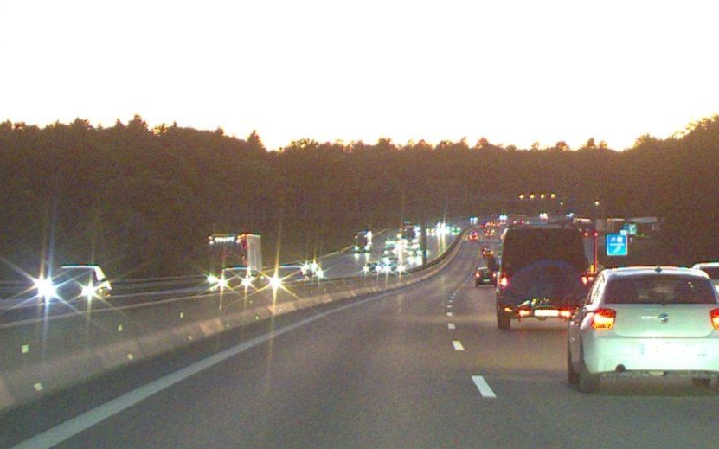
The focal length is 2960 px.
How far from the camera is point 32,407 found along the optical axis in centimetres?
2886

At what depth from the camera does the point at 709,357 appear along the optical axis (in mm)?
31229

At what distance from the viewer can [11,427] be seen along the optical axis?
86.9 ft

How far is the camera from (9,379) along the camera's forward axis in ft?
93.7

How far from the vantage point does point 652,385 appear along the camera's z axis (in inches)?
1260

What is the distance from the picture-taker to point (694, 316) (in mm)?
31365
